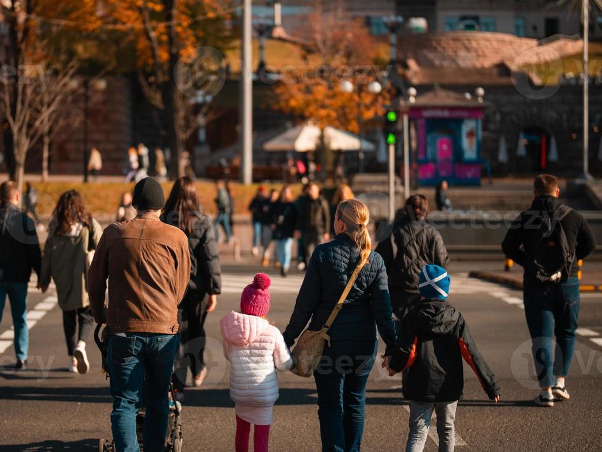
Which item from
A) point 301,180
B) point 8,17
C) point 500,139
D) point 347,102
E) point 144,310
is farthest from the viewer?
point 500,139

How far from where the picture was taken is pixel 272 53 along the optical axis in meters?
74.4

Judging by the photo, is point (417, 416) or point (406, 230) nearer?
point (417, 416)

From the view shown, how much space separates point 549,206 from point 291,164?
33296 millimetres

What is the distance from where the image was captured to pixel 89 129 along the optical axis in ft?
194

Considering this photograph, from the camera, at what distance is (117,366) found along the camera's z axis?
7.26 metres

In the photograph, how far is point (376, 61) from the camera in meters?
70.6

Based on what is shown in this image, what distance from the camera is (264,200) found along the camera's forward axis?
85.9 ft

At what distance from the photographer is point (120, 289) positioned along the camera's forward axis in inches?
289

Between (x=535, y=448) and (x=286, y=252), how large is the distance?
13402 millimetres

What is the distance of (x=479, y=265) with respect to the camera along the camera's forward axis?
2555cm

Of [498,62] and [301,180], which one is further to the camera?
[498,62]

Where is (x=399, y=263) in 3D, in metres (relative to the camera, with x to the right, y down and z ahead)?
(0.88, 0.34, 10.26)

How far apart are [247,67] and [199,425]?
23034 mm

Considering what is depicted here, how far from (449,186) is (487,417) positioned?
1272 inches

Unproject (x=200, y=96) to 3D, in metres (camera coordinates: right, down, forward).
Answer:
(-4.63, -5.99, 52.65)

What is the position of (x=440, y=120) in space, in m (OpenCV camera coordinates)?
(5.10, -3.84, 42.20)

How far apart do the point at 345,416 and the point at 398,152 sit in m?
43.8

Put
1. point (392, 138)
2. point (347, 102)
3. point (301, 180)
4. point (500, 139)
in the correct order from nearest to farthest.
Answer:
point (392, 138) → point (301, 180) → point (347, 102) → point (500, 139)

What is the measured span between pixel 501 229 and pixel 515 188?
53.2 feet

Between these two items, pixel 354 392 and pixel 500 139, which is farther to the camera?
pixel 500 139

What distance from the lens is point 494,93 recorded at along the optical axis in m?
64.3

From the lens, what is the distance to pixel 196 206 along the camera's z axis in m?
10.0
